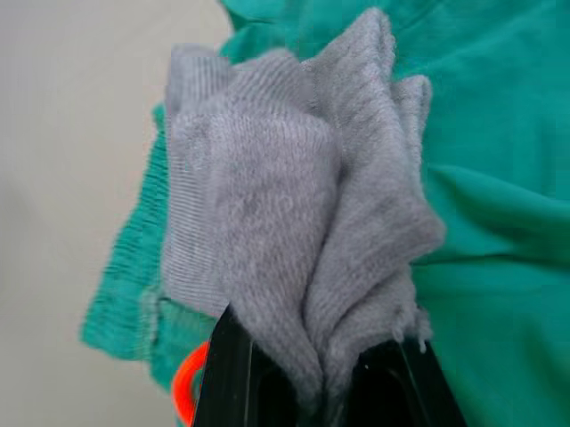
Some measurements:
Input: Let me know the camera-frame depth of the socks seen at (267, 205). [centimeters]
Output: The camera is 6.5 centimeters from the socks seen at (267, 205).
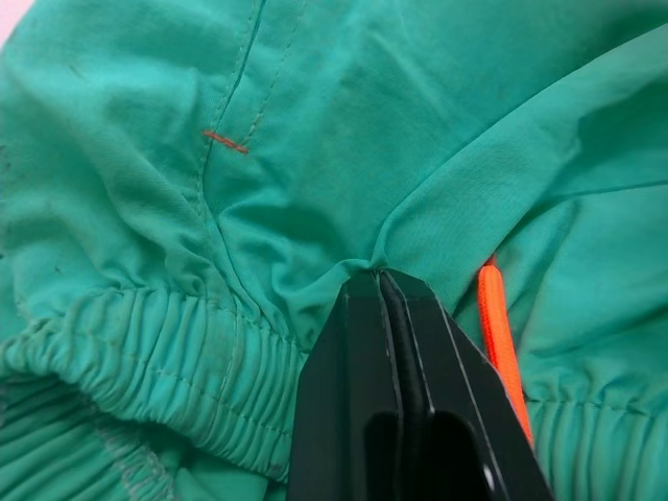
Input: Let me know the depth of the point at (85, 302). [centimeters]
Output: The camera is 7.6 centimeters from the point at (85, 302).
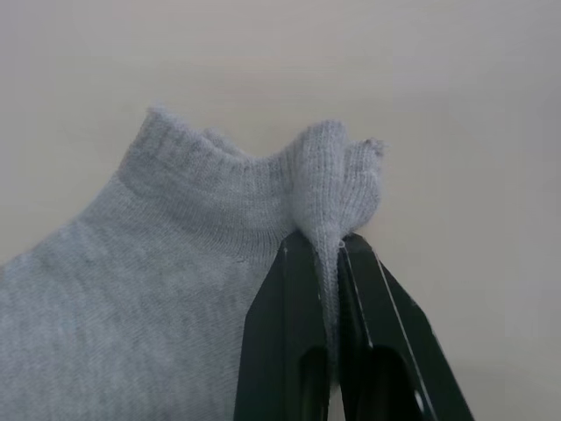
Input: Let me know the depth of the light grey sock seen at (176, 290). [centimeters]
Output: The camera is 9.0 centimeters from the light grey sock seen at (176, 290).
